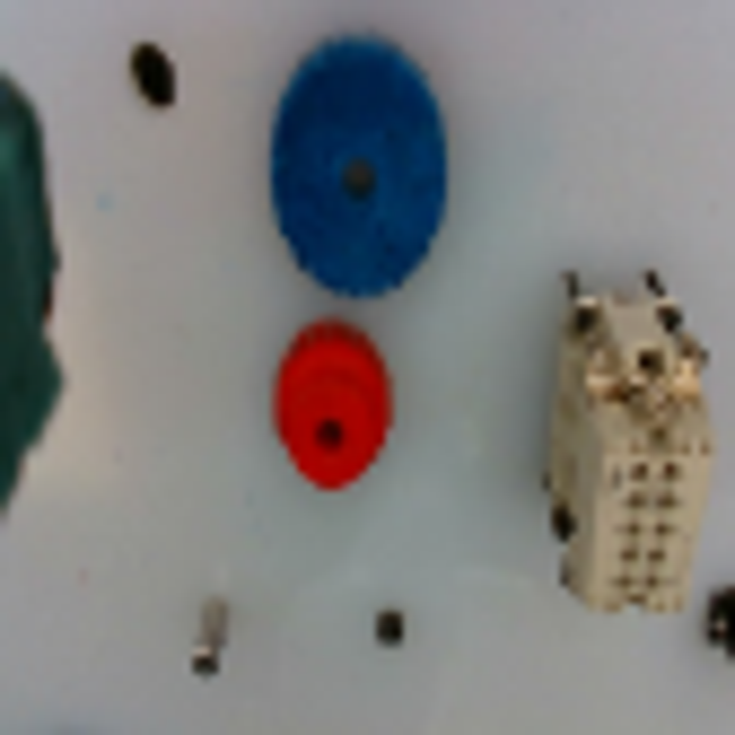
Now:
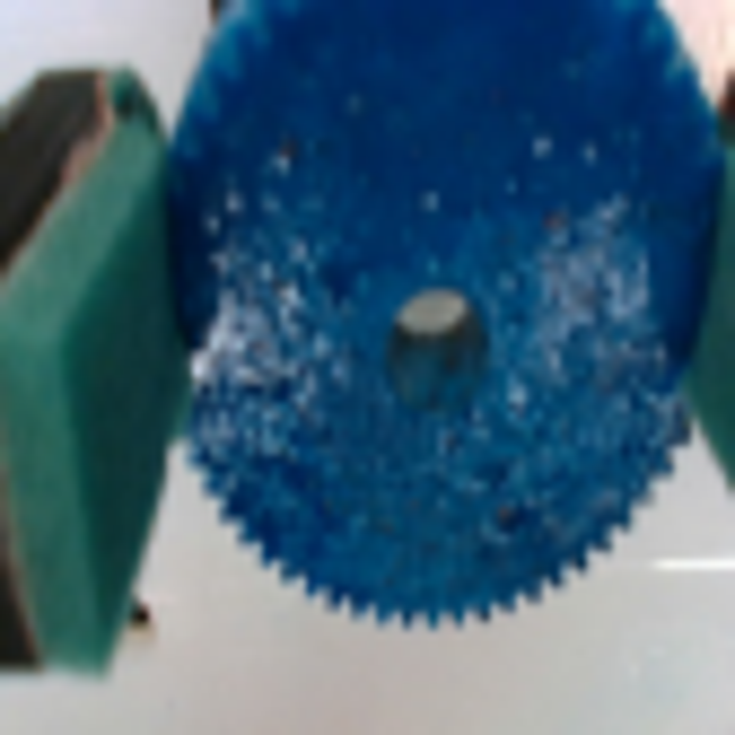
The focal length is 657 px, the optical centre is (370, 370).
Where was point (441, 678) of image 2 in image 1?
out of view
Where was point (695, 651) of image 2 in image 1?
out of view
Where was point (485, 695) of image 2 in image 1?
out of view
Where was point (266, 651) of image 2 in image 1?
out of view
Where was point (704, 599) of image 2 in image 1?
out of view
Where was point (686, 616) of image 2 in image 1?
out of view
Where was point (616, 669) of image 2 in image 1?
out of view
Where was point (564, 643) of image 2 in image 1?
out of view
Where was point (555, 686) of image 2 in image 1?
out of view
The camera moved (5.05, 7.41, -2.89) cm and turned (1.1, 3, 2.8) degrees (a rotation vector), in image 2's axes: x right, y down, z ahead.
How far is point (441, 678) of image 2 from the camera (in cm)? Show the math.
In image 1: out of view, so can't triangulate
Estimated depth ≈ 41.3 cm
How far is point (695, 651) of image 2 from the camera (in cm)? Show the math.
In image 1: out of view, so can't triangulate
Estimated depth ≈ 42.5 cm
